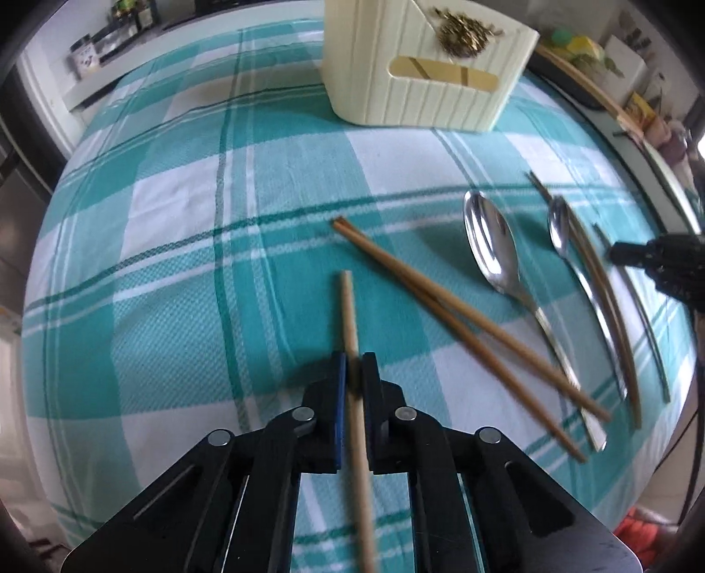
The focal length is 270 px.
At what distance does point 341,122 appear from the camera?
0.631 feet

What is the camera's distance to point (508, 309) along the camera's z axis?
0.468 feet

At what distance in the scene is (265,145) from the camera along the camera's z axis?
176 mm

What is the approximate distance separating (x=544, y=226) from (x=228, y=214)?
0.756 ft

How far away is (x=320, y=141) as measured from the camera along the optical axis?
0.18m

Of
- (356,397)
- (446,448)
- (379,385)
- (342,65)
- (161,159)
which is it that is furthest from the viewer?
(161,159)

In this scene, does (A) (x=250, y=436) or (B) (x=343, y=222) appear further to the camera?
(B) (x=343, y=222)

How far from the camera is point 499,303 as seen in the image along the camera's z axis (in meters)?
0.14

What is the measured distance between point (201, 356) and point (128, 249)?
0.10m

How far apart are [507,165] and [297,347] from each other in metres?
0.23

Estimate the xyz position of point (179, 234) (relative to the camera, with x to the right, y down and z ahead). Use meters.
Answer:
(-0.107, -0.036, 0.144)

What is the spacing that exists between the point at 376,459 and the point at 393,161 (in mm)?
181

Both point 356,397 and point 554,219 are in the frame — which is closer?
point 356,397

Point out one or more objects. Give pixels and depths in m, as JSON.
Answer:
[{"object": "cream holder", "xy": [423, 75], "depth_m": 0.147}, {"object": "checked tablecloth", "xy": [176, 265], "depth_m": 0.137}]

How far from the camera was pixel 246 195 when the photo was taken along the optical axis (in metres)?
0.16

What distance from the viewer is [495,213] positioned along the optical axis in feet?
0.46

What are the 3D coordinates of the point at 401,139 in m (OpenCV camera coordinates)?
(0.041, -0.121, 0.190)

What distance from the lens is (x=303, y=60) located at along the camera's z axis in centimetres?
24.6
